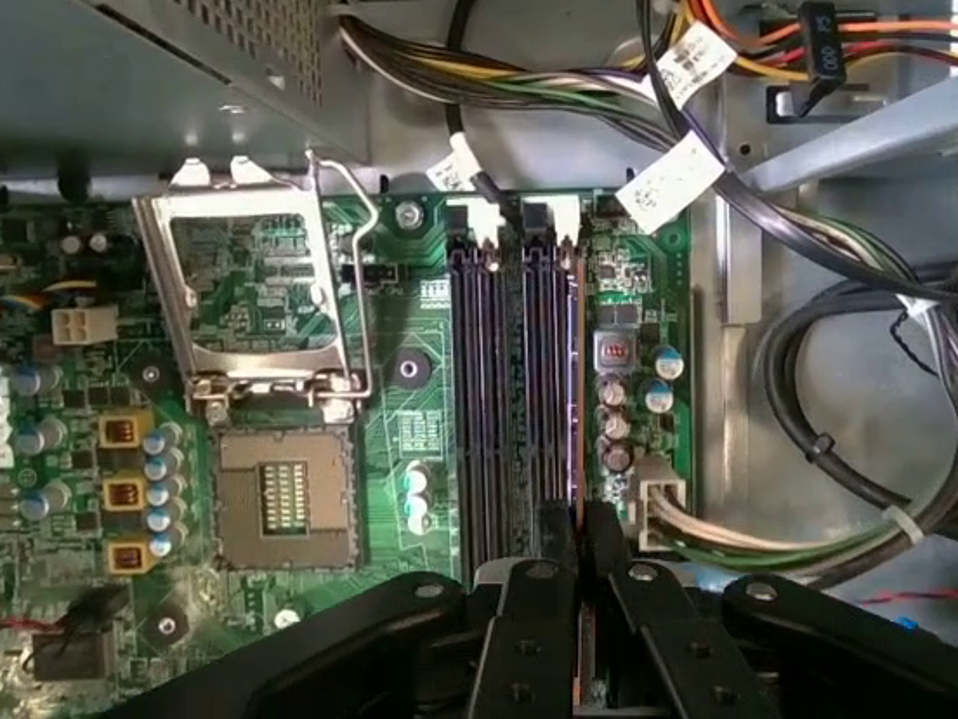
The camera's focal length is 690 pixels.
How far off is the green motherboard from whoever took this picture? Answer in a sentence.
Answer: The depth is 7.8 inches.
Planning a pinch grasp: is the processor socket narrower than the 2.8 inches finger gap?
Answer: Yes.
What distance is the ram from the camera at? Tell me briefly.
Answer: 7.4 inches.
